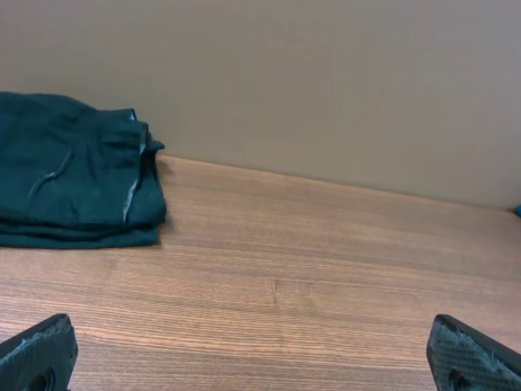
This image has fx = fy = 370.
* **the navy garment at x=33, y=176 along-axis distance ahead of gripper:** 12 in
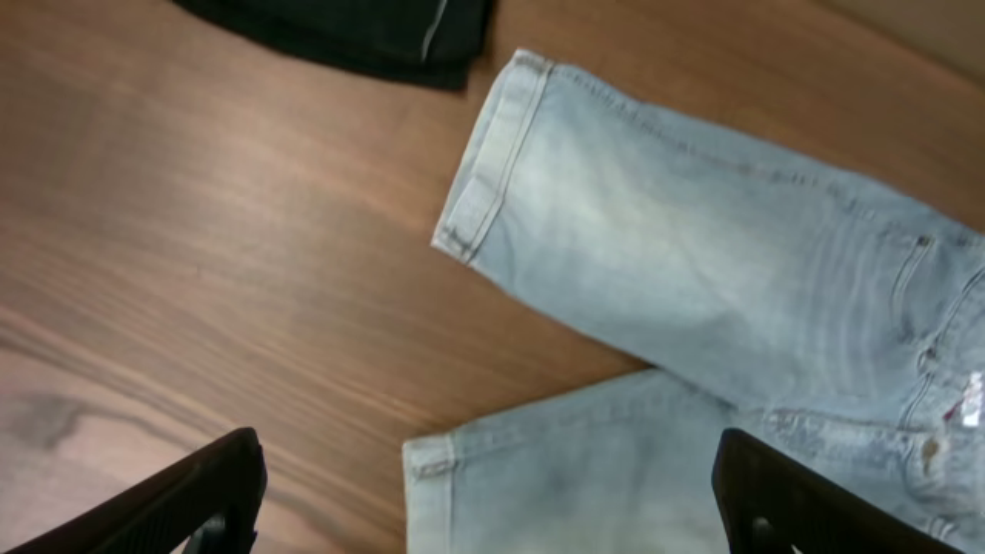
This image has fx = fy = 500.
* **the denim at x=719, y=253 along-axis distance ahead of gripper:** 14 in
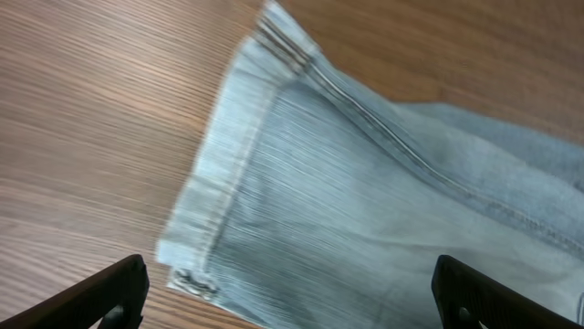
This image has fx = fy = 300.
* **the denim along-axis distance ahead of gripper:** 5 in
